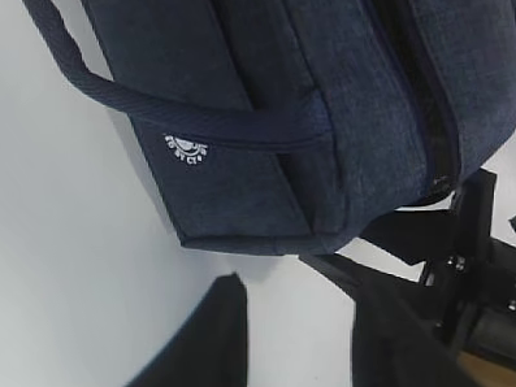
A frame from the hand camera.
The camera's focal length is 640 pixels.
Give the horizontal offset in the image from the fingertips to the bag near (317, 34). Tell me briefly.
0.6 cm right, approximately.

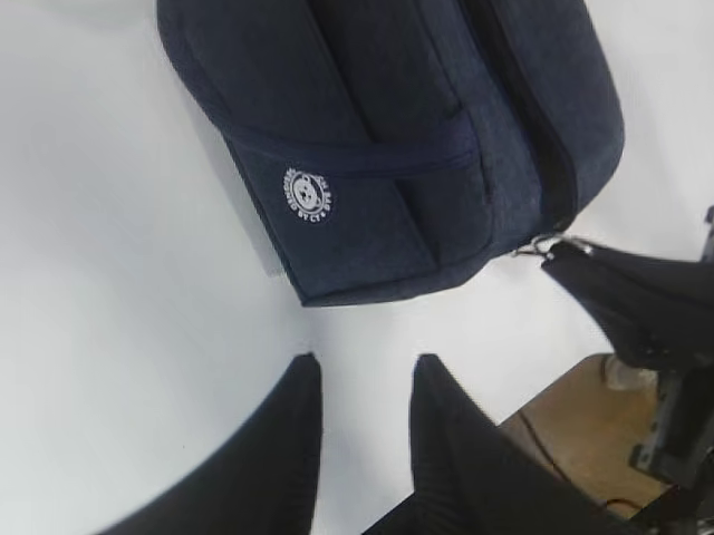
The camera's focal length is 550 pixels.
Give the horizontal offset in the image from the fingertips to the zipper near (553, 164). Tell me briefly.
8.7 cm right, approximately.

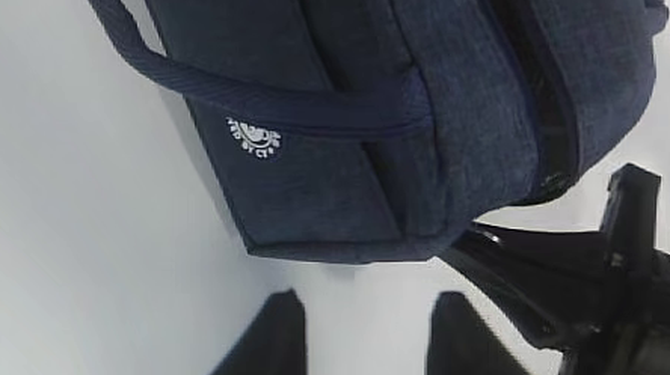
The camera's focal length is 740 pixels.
Give the horizontal offset in the image from the fingertips to the handle near (390, 110). Tell me briefly.
0.8 cm right, approximately.

